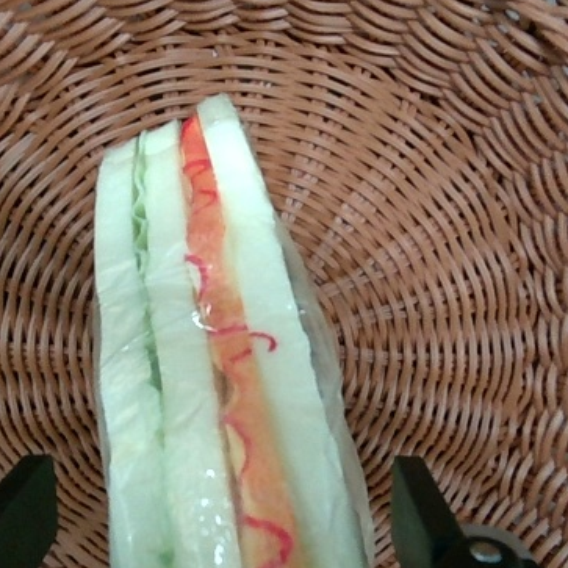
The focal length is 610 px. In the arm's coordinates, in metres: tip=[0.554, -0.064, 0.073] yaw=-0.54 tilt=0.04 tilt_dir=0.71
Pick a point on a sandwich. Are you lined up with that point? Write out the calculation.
Sandwich: pixel (224, 426)
Going straight down, the gripper lands at: (228, 470)
Offset right in the picture ≈ 0.001 m
Offset up in the picture ≈ 0.025 m
Picture right, in the arm's axes = (cos(yaw), sin(yaw)) = (cos(-0.54), sin(-0.54)) = (0.858, -0.514)
Picture up, in the arm's axes = (-sin(yaw), cos(yaw)) = (0.514, 0.858)
Move = offset right × picture right + offset up × picture up = 0.001 × (0.858, -0.514) + 0.025 × (0.514, 0.858) = (0.014, 0.021) m
New position = tip + move = (0.554, -0.064) + (0.014, 0.021) = (0.568, -0.043) m
Distance to move = √(0.014² + 0.021²) = 0.025 m
Lined up (within 0.02 m)? 0.025 ≥ 0.02, so no
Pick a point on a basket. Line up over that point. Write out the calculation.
Basket: pixel (520, 205)
Going straight down, the gripper lands at: (228, 470)
Offset right in the picture ≈ 0.100 m
Offset up in the picture ≈ 0.068 m
Picture right, in the arm's axes = (cos(yaw), sin(yaw)) = (cos(-0.54), sin(-0.54)) = (0.858, -0.514)
Picture up, in the arm's axes = (-sin(yaw), cos(yaw)) = (0.514, 0.858)
Move = offset right × picture right + offset up × picture up = 0.100 × (0.858, -0.514) + 0.068 × (0.514, 0.858) = (0.121, 0.007) m
New position = tip + move = (0.554, -0.064) + (0.121, 0.007) = (0.675, -0.057) m
Distance to move = √(0.121² + 0.007²) = 0.121 m
Lined up already (within 0.02 m)? 0.121 ≥ 0.02, so no
